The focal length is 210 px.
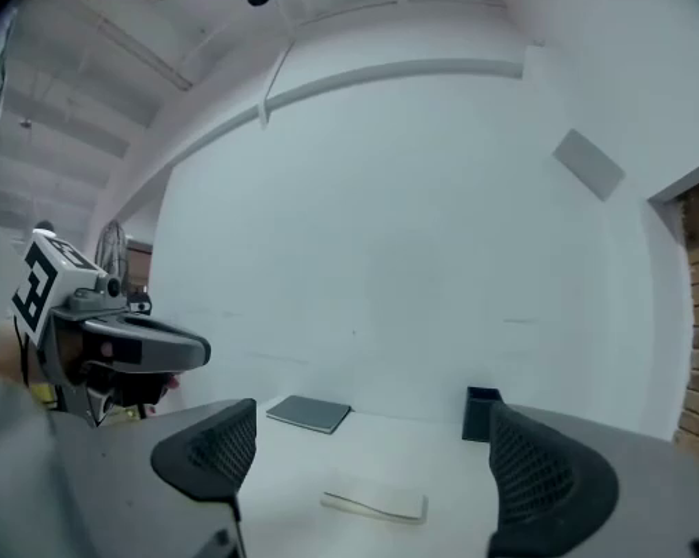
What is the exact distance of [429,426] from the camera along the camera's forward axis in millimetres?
503

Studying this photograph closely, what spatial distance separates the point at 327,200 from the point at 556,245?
82.3 centimetres

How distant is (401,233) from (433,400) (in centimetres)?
54.4

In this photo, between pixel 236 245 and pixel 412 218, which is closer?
pixel 412 218

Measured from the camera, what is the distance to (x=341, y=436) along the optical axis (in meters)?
0.471

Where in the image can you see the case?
[372, 503]

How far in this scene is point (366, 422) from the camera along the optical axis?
542mm

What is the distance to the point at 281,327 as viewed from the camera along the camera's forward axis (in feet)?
2.548

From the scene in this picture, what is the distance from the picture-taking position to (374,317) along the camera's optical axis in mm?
657

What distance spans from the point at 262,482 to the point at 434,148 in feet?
3.584

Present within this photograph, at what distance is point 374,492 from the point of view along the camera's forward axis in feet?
0.902

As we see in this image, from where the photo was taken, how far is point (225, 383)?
854 mm

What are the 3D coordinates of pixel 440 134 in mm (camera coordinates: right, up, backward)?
(340, 570, -690)

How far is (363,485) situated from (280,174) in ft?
3.774

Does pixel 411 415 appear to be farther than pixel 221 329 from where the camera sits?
No

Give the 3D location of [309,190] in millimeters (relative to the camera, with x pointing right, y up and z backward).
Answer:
(-168, 368, -843)

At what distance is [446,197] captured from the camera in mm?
644

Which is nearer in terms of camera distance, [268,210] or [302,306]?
[302,306]
